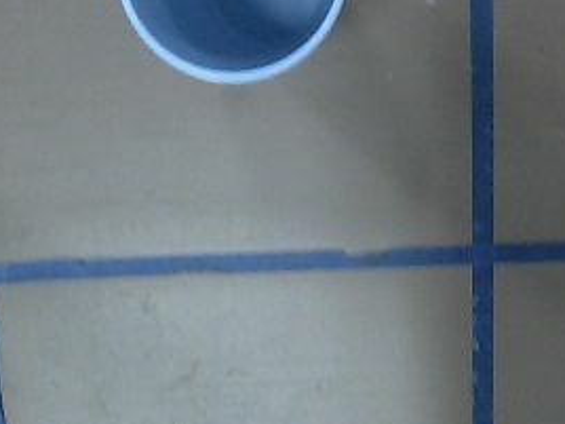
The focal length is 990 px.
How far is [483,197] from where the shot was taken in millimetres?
445

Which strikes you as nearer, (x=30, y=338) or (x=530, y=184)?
(x=530, y=184)

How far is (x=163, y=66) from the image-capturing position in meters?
0.449

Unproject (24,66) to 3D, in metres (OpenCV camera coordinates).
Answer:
(-0.117, -0.065, 0.455)

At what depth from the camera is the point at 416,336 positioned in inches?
18.05

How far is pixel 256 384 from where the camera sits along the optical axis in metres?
0.470

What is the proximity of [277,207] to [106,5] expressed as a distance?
117mm

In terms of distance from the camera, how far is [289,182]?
452 mm

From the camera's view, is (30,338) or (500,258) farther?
(30,338)

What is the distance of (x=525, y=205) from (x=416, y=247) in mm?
53

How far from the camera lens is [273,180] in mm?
453

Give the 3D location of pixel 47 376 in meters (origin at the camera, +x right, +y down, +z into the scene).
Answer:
(-0.115, 0.080, 0.480)

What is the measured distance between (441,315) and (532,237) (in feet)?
0.179

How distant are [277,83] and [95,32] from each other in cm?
8.4

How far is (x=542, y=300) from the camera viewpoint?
45.0 centimetres

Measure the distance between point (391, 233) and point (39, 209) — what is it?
16.4 cm

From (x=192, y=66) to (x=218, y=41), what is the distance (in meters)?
0.074

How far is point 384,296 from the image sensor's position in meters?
0.457

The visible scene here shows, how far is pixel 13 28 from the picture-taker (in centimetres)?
45.3

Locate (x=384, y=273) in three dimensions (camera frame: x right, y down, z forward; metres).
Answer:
(0.047, 0.028, 0.455)
